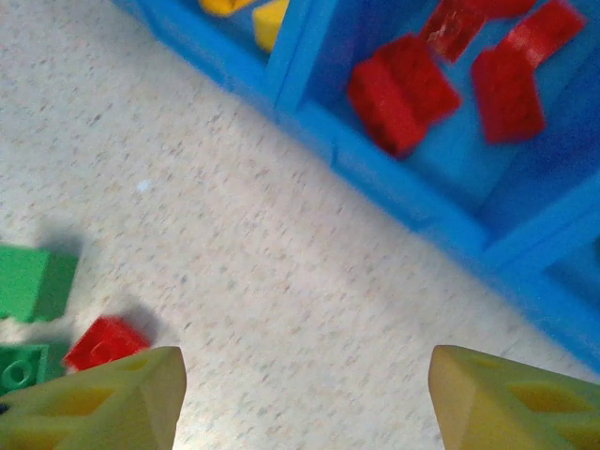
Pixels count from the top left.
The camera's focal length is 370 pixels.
If you stuck a marker halfway between the green brick at x=36, y=277 and the yellow lego at x=267, y=16, which side of the marker would the green brick at x=36, y=277 be on, left or right?
[1] right [2] left
Answer:
2
If this photo were turned upside down, would the green brick at x=36, y=277 show up to the right or left of the yellow lego at x=267, y=16?
[1] right [2] left
Answer:
1
If pixels are streamed from the bottom row upward, does the yellow lego at x=267, y=16 arrive before the green brick at x=36, y=277?
[1] yes [2] no
Answer:
2
